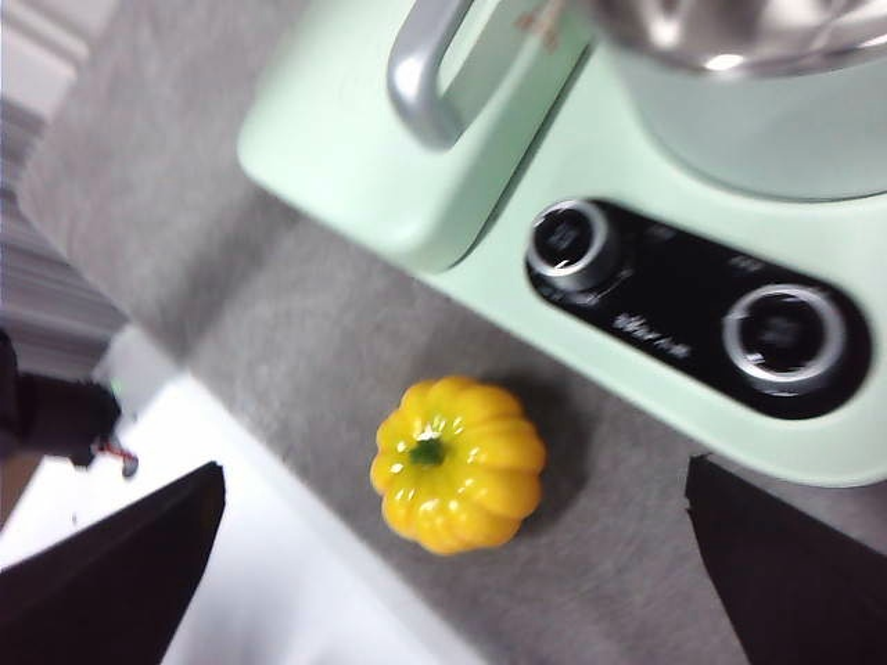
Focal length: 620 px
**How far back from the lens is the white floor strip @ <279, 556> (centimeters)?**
I'd say 37.3 centimeters.

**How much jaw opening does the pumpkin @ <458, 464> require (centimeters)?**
Looks like 8.0 centimeters.

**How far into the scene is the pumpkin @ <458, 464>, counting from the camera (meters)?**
It's roughly 0.270 meters from the lens.

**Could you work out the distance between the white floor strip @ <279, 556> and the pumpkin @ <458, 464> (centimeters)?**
Around 16.6 centimeters.

